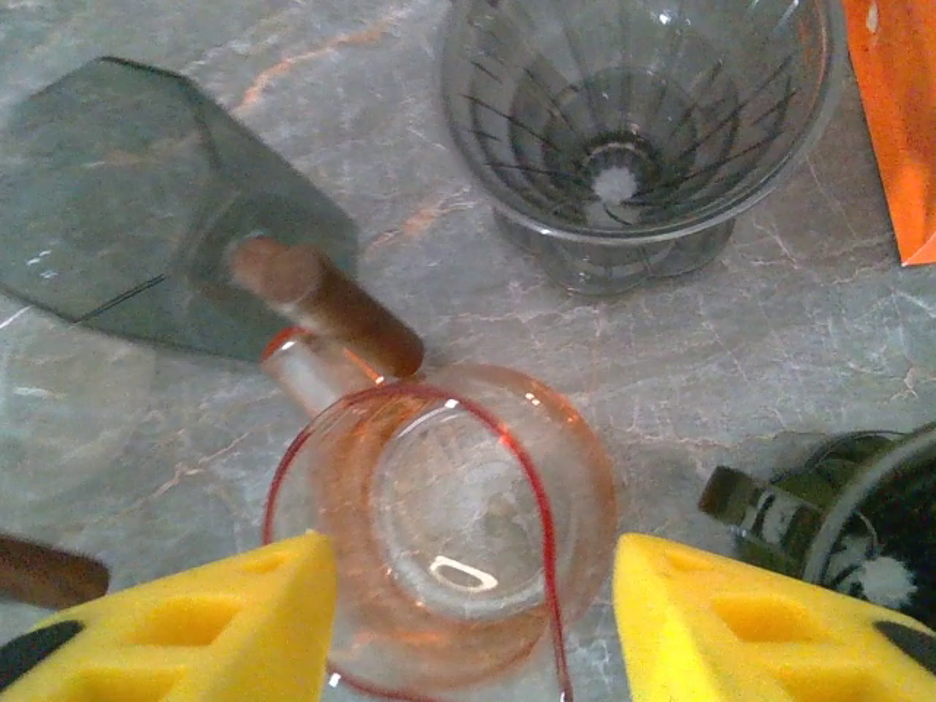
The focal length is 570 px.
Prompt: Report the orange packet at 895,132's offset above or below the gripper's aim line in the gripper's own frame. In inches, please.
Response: Nudge it 2 in up.

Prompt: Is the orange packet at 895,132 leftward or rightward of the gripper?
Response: Right.

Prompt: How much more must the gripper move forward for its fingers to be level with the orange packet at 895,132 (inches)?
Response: I'd say 5 in.

